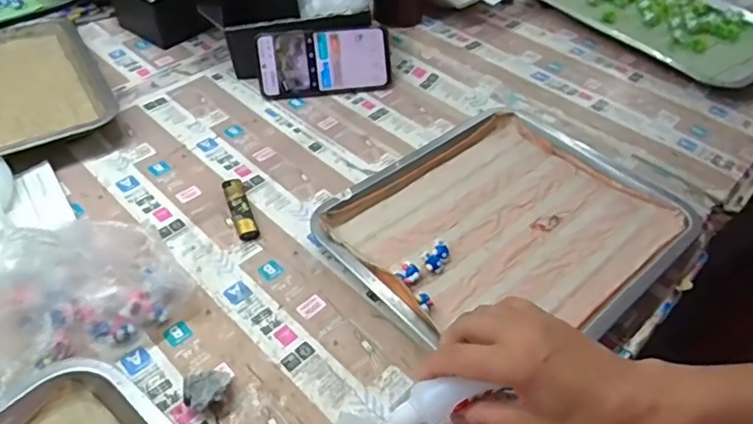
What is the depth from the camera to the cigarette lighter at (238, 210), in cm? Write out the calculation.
Edges: (230, 179), (250, 241)
Real span across the line of sight ≈ 6.5 cm
Span in the image = √((250 - 230)² + (241 - 179)²) = 65 px
Focal length ≈ 570 px
Distance = focal length × real span / span in the image = 570 × 6.5 / 65 = 57.0 cm
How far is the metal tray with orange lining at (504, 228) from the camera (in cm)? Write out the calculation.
Edges: (309, 228), (702, 228)
Real span across the line of sight ≈ 38.6 cm
Span in the image = 702 - 309 = 393 px
Distance = focal length × real span / span in the image = 570 × 38.6 / 393 = 56.0 cm
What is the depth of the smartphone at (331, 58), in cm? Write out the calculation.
Edges: (257, 66), (390, 55)
Real span across the line of sight ≈ 16.6 cm
Span in the image = √((390 - 257)² + (66 - 55)²) = 133 px
Distance = focal length × real span / span in the image = 570 × 16.6 / 133 = 71.1 cm
